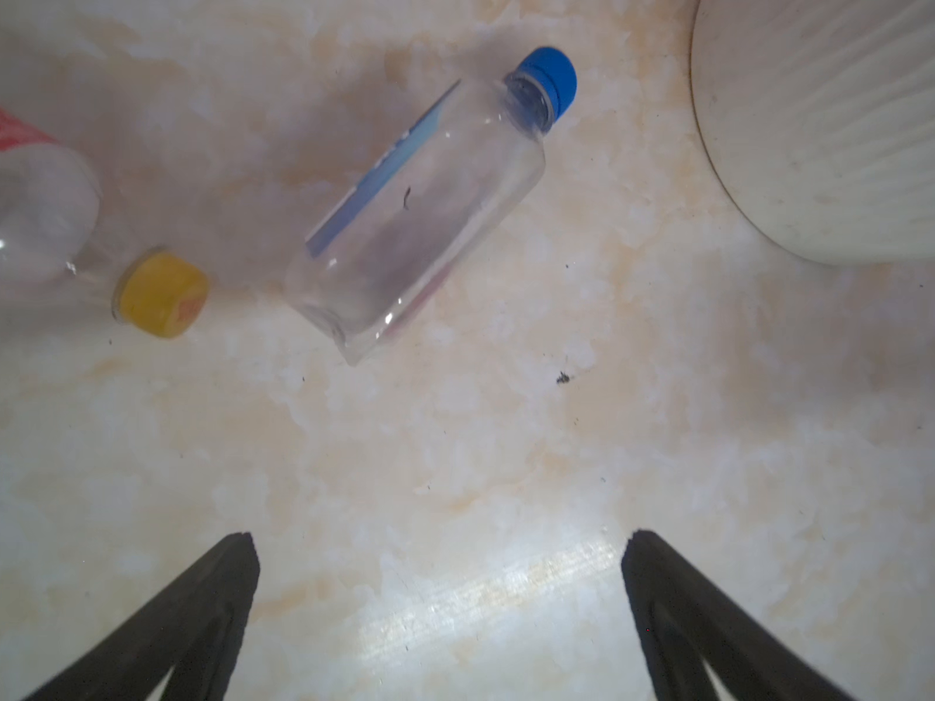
**If I want to set a napkin beside the yellow cap at <163, 293> on the side facing the blue cap at <545, 66>, which side of the yellow cap at <163, 293> is that in the image, right or left?**
right

**In image coordinates where y increases downward, which object has the bigger y value: the blue cap at <545, 66> or the yellow cap at <163, 293>?**
the yellow cap

**After a quarter turn to the left, which edge would the yellow cap at <163, 293> be closer to, the top or bottom?**
bottom

**Suppose the image is mirrored top-to-bottom; is the blue cap at <545, 66> then positioned lower in it than the yellow cap at <163, 293>?**
yes

